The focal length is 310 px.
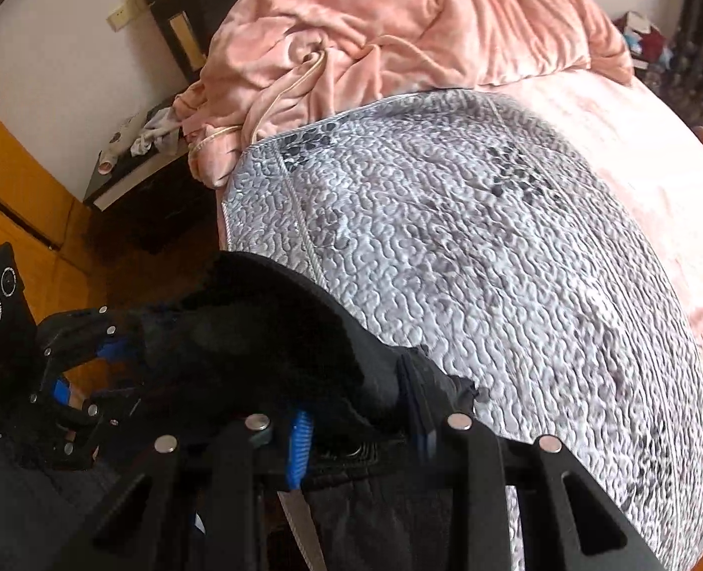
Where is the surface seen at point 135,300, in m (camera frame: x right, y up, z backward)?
(-0.934, -0.059, -1.086)

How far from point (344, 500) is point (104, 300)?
4.528 feet

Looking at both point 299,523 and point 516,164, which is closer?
point 299,523

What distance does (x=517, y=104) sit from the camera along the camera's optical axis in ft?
1.732

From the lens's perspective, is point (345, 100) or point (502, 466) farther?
point (345, 100)

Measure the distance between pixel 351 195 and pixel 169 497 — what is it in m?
0.523

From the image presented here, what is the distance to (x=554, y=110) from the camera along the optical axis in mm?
558

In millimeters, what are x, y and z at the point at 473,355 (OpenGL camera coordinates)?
(166, -95, -390)

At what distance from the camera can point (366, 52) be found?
19.55 inches

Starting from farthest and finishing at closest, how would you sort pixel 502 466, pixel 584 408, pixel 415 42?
pixel 415 42, pixel 584 408, pixel 502 466

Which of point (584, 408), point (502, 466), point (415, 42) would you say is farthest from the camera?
point (415, 42)

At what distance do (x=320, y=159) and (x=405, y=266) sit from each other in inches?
11.48

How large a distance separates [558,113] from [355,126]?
0.522 meters

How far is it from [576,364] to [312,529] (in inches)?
17.95

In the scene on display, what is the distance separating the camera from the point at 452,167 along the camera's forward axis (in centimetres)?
51.2

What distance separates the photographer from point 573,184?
461 mm

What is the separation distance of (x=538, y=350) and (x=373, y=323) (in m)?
0.247

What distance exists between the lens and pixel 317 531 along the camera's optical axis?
0.303m

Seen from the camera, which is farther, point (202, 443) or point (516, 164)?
point (516, 164)

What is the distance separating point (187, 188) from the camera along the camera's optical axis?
3.277 feet

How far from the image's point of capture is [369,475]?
316mm

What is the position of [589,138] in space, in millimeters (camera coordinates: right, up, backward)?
(569, 358, -507)

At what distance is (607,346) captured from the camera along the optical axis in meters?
0.342
